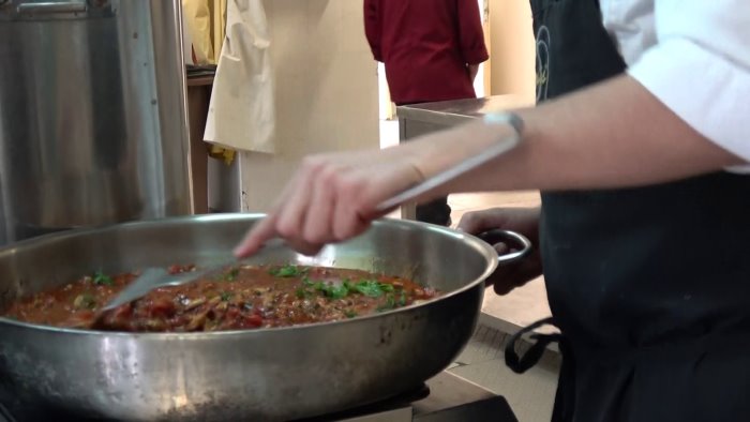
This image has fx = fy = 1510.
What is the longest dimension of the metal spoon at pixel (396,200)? Roughly 16.1 in at its longest.
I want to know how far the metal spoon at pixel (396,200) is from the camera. Around 52.9 in.
